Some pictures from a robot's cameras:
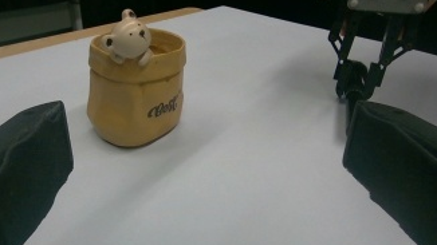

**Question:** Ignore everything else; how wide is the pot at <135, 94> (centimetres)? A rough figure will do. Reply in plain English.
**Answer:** It's about 7cm across.

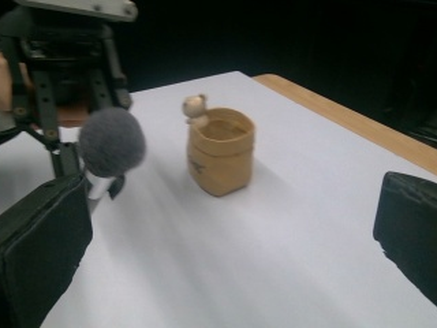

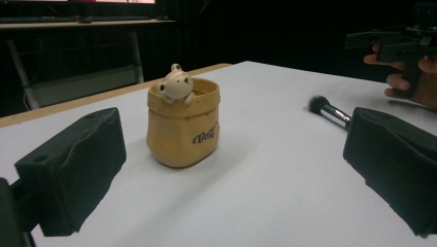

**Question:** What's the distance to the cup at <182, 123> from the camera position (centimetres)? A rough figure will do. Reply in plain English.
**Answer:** Approximately 22cm.

